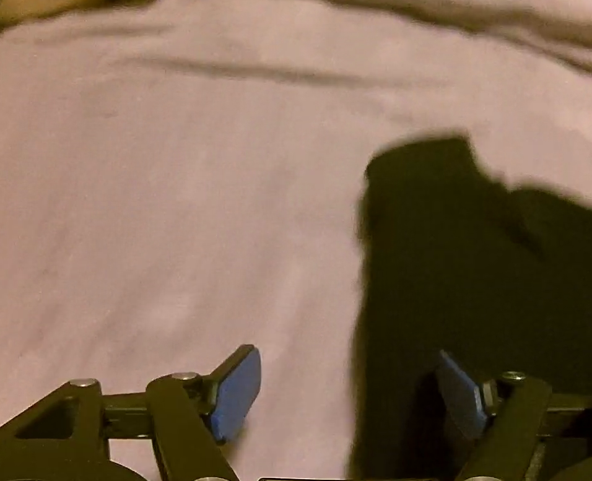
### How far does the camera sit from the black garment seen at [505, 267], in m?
0.220

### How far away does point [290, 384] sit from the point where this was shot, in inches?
8.1

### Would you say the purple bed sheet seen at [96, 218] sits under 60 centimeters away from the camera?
yes

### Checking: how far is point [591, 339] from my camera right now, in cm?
18.8

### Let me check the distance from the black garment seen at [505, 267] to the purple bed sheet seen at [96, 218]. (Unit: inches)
9.2

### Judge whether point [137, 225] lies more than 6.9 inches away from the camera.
yes

